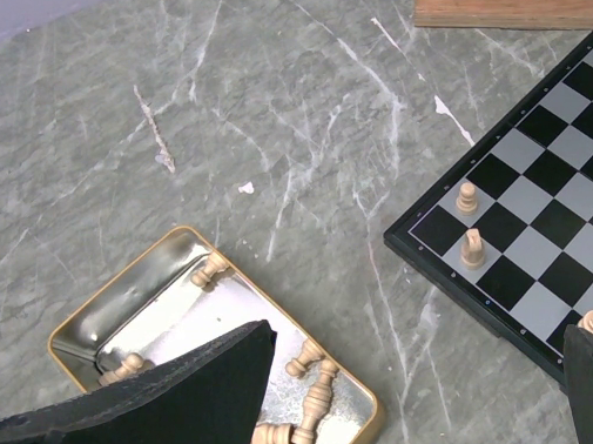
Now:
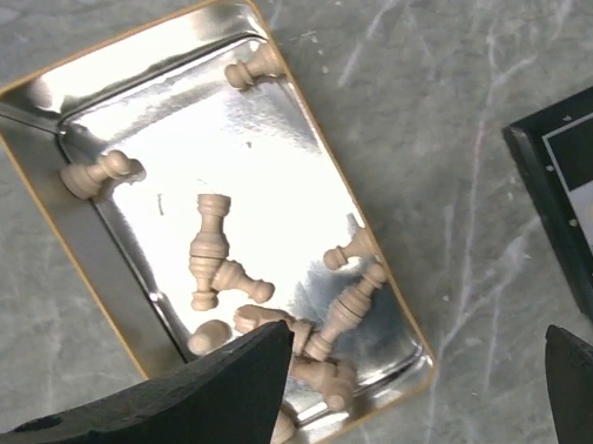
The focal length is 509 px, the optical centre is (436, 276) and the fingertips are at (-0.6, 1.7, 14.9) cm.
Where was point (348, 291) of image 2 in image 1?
[311, 386]
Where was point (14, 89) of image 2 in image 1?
[63, 329]
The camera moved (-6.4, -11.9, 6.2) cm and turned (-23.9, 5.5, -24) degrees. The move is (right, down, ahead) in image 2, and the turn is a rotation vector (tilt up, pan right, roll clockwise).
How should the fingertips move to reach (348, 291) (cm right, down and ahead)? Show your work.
Same point in image 1: (311, 386)
Lens distortion: small
Corrected for the turn = (311, 386) rotated by (23.9, -5.5, 24) degrees = (265, 102)
Parallax in y = 102 - 291 = -189 px
Pixels from centre = 102 - 276 = -174 px
Depth = (focal length × move down - pixels from centre × move ahead) / parallax = (509 × (-11.9) - (-174) × 6.2) / (-189) = (-6057.1 - (-1078.8)) / (-189) = -4978.3 / (-189) = 26.3 cm
Right of the camera = (x - centre x) × depth / focal length = (348 - 436) × 26.3 / 509 = -4.5 cm
Down from the camera = (y - centre y) × depth / focal length = (291 - 276) × 26.3 / 509 = 0.8 cm
From the fingertips = (right, down, depth) - fingertips = (-4.5, 0.8, 26.3) - (-0.6, 1.7, 14.9) = (-3.9, -0.9, 11.4) cm
Is that point where the fingertips would close? no
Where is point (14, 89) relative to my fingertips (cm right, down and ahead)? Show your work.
Same point in image 1: (63, 329)
Lens distortion: small
Corrected for the turn = (63, 329) rotated by (23.9, -5.5, 24) degrees = (-7, -96)
Parallax in y = -96 - 89 = -185 px
Pixels from centre = -96 - 276 = -372 px
Depth = (focal length × move down - pixels from centre × move ahead) / parallax = (509 × (-11.9) - (-372) × 6.2) / (-185) = (-6057.1 - (-2306.4)) / (-185) = -3750.7 / (-185) = 20.3 cm
Right of the camera ≈ -17.1 cm
Down from the camera ≈ -7.6 cm
From the fingertips = (right, down, depth) - fingertips = (-17.1, -7.6, 20.3) - (-0.6, 1.7, 14.9) = (-16.5, -9.3, 5.4) cm
Is that point where the fingertips would close? no
